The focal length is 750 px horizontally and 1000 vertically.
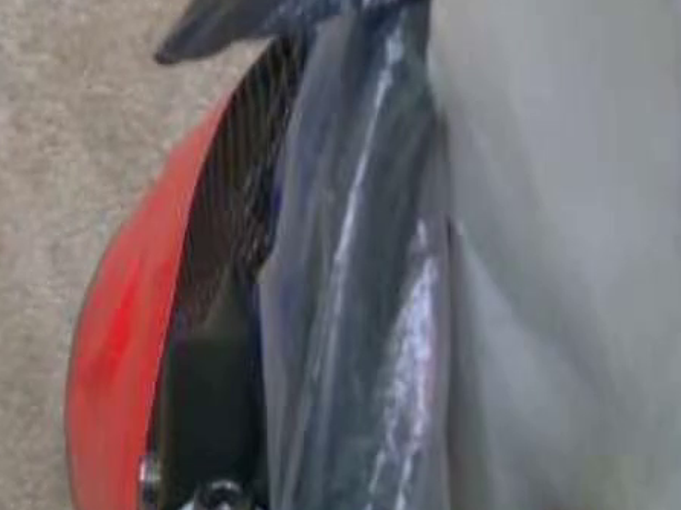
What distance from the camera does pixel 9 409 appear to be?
1.266 ft

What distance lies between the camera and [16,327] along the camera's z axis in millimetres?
402

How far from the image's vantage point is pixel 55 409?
39.6 centimetres

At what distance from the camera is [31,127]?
0.447m

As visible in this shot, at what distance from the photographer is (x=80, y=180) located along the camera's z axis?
0.450 m

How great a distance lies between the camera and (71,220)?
17.25 inches

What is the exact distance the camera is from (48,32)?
18.66 inches

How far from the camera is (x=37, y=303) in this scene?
412mm

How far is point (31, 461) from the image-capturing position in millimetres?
382
